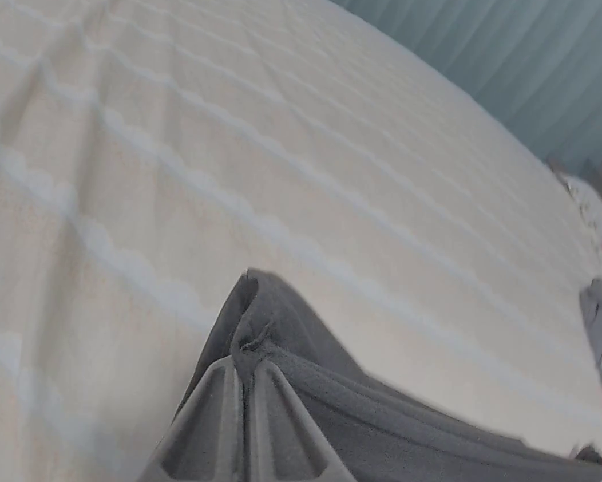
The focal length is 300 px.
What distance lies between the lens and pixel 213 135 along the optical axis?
21.9cm

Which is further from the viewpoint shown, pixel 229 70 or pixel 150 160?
pixel 229 70

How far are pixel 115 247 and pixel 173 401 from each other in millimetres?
84

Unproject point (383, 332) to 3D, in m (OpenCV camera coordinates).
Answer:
(0.057, 0.063, 0.202)

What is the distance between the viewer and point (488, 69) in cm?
116.1

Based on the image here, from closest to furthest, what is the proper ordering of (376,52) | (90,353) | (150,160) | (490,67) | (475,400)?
(90,353)
(150,160)
(475,400)
(376,52)
(490,67)

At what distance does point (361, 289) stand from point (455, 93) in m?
0.922

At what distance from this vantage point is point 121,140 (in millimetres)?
172

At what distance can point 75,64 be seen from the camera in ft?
0.602

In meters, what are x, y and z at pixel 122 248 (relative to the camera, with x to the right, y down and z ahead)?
(-0.094, 0.006, 0.141)

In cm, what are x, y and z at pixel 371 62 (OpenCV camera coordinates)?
(15.7, -36.2, 55.5)

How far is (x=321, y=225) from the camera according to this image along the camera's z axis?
8.87 inches

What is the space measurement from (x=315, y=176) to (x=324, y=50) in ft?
1.136

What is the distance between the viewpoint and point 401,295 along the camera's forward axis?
0.229 metres

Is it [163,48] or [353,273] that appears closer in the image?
[353,273]

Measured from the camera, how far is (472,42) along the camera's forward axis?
1.103 metres

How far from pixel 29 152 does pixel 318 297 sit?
20.8cm

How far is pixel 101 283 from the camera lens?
0.416ft

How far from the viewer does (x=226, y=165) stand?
209mm

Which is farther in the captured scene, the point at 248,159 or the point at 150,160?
the point at 248,159

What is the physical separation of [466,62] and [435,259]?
1.380m

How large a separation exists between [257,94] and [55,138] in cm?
19.8

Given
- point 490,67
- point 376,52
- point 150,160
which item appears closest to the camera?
point 150,160
